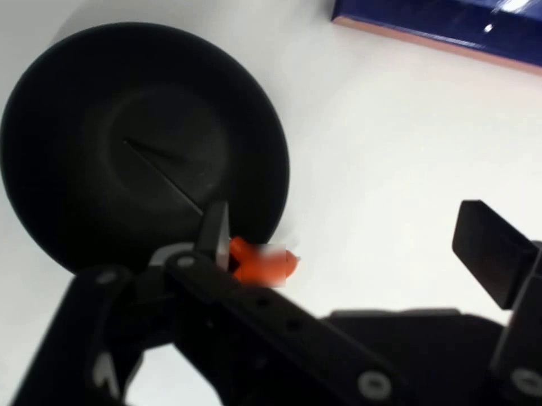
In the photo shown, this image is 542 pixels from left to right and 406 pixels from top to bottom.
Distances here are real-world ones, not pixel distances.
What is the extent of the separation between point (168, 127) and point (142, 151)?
0.027 m

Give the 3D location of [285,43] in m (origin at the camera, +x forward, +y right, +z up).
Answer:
(0.302, 0.010, 0.116)

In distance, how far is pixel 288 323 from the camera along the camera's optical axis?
0.081 meters

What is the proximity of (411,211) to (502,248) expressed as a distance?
20.8 cm

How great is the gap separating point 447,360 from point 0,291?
0.380 metres

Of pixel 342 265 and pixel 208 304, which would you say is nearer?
pixel 208 304

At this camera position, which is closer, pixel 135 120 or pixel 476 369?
pixel 476 369

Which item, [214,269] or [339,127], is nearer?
[214,269]

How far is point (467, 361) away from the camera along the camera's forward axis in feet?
0.260

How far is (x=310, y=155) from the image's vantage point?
32.0 centimetres

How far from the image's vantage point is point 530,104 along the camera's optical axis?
31.1 cm

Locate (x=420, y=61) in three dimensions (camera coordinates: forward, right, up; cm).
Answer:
(30.3, 11.0, 10.4)

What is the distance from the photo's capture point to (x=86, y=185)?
0.983 ft

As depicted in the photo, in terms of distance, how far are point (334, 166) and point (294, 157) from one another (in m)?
0.032

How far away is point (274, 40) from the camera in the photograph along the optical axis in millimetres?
301

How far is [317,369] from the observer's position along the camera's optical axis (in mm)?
69

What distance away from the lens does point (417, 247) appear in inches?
13.40

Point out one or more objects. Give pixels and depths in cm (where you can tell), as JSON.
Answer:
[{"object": "bowl", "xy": [60, 113], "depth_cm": 27.3}, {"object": "red handle", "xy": [260, 270]}]
